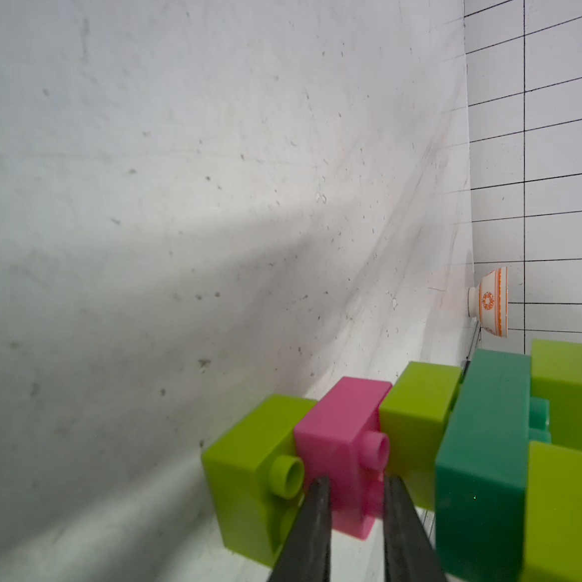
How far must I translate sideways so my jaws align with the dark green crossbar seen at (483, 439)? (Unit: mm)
35 millimeters to the right

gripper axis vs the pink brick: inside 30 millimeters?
Yes

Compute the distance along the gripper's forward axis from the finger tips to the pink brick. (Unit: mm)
5 millimeters

